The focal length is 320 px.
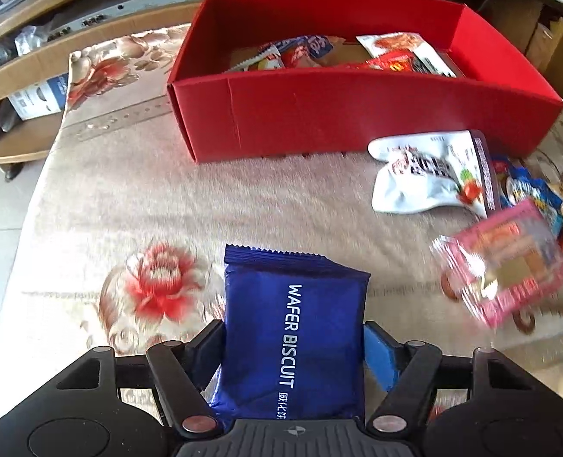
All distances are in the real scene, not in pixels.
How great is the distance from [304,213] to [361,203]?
0.120ft

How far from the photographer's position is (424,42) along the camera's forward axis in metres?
0.257

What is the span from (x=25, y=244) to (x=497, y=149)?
1.230ft

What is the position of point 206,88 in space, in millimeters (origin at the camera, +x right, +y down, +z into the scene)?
(-42, -78, 164)

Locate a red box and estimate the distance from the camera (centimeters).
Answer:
(358, 106), 18.1 centimeters

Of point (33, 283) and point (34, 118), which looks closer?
point (33, 283)

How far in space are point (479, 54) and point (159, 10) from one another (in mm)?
354

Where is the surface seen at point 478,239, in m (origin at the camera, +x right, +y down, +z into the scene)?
(0.110, 0.004, 0.156)

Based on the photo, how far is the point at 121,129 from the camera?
0.243 metres

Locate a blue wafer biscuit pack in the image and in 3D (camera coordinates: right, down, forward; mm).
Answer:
(293, 330), at (5, 44, 134)

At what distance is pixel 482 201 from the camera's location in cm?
18.2

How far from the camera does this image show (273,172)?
8.29 inches

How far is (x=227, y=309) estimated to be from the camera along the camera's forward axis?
139mm

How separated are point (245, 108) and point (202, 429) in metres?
0.166

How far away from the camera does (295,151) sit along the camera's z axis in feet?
0.703

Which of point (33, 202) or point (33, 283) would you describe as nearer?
point (33, 283)

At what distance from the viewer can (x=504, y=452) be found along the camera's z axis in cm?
4.0

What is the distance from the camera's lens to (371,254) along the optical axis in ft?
0.587
